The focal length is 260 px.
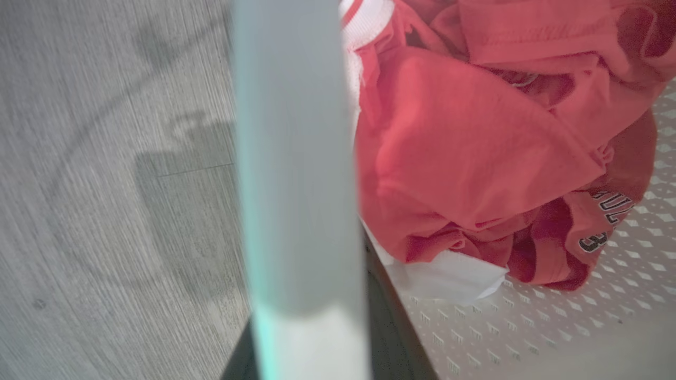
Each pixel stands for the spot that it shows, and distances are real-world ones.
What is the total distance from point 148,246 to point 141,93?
0.368 ft

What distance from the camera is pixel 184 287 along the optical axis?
0.208 meters

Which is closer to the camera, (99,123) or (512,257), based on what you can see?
(99,123)

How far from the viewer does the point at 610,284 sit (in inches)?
6.83

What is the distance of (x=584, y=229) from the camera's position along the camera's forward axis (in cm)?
18.0

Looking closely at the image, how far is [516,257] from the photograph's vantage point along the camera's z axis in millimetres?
189

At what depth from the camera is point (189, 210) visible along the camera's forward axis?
192mm

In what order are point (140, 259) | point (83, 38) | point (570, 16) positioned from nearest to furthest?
1. point (570, 16)
2. point (83, 38)
3. point (140, 259)

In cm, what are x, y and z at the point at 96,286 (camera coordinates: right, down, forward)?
(-18.9, 8.2, 19.5)

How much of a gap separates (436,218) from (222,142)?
0.152 metres

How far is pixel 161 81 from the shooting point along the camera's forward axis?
167mm

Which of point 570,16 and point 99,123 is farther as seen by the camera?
point 99,123

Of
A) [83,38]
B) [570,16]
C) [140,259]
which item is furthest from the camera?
[140,259]

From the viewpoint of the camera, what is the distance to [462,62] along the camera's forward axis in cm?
13.2

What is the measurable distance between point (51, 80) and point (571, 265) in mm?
375

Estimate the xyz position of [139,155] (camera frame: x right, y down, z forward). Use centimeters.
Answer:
(-13.7, -1.9, 17.6)

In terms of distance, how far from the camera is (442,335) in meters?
0.162

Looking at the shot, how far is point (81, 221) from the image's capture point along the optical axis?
0.592 ft

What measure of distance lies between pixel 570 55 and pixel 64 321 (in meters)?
0.394

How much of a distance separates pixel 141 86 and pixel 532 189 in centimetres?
25.0

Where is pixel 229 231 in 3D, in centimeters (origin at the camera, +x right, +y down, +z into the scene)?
(-8.4, 3.9, 20.2)

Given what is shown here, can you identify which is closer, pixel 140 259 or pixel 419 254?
pixel 419 254

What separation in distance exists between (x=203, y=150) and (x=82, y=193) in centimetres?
9.1
